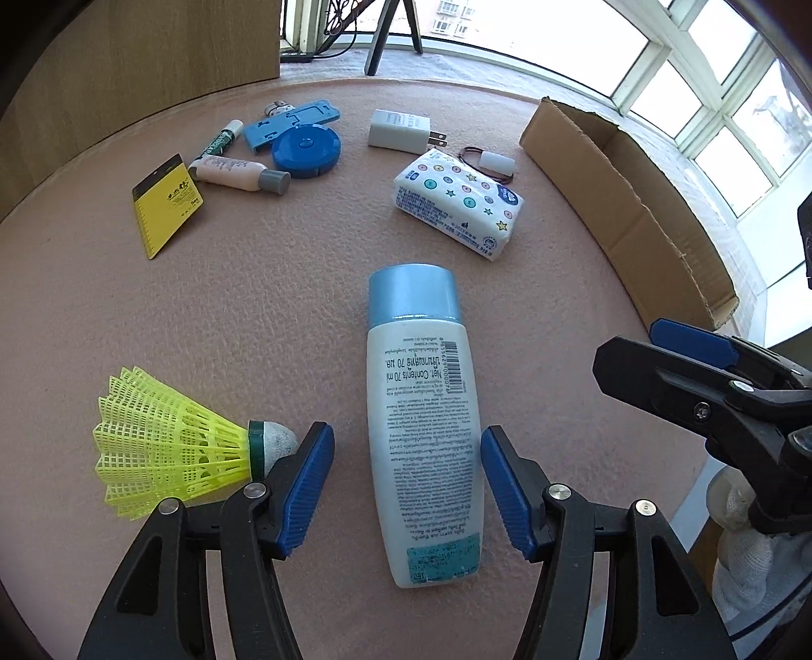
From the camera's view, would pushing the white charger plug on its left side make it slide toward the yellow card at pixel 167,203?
no
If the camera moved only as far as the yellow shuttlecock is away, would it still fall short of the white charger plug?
yes
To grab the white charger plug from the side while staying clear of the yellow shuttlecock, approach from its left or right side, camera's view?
right
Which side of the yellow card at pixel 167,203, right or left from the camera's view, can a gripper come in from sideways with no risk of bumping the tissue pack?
left
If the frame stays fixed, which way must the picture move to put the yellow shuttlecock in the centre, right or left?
right
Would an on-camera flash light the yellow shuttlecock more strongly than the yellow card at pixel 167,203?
yes
